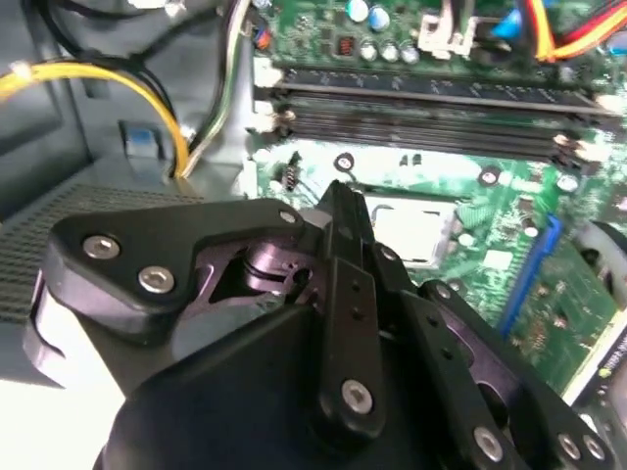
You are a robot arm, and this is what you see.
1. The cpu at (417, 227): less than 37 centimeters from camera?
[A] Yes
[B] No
A
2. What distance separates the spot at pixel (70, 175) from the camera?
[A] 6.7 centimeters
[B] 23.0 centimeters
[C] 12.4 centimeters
B
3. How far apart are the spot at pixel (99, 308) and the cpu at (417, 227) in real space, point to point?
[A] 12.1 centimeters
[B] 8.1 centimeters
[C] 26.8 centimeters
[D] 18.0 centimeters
D
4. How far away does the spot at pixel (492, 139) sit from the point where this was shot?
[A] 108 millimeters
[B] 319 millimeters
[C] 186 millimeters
C
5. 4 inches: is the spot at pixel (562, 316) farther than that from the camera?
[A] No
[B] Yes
B
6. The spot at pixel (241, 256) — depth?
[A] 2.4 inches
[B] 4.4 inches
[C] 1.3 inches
B
